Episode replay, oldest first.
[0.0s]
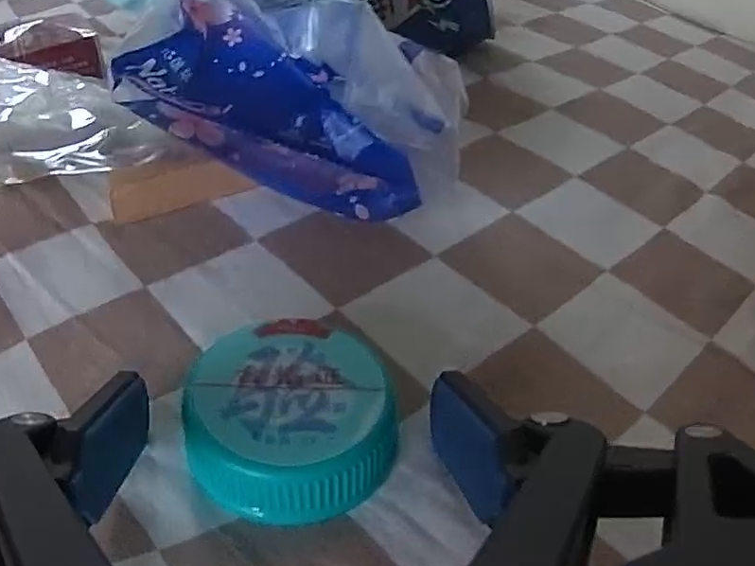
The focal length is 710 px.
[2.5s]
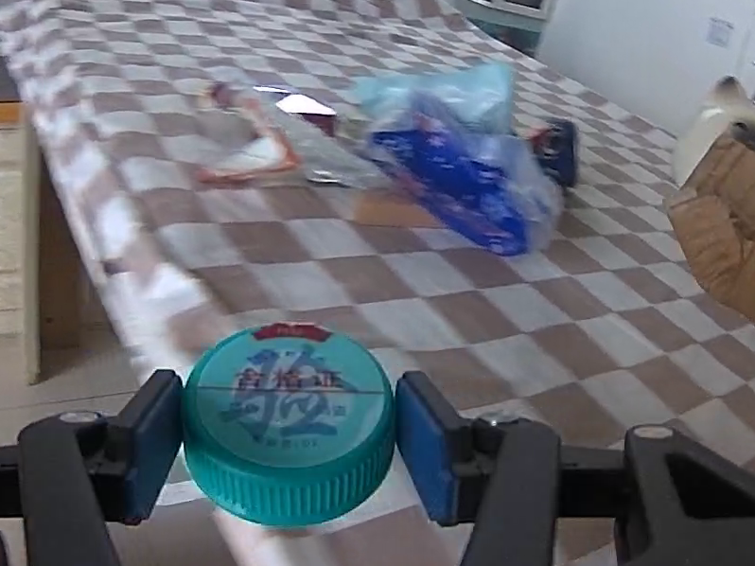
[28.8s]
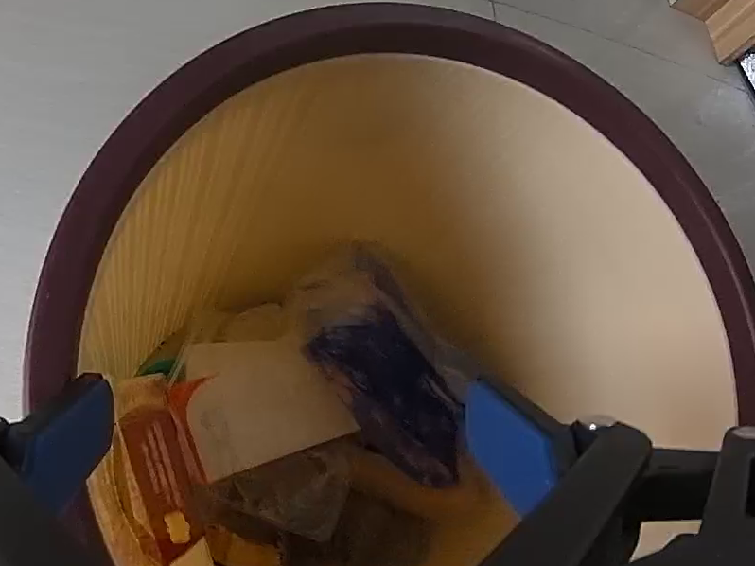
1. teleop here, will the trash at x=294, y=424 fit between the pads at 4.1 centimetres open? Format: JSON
{"value": false}
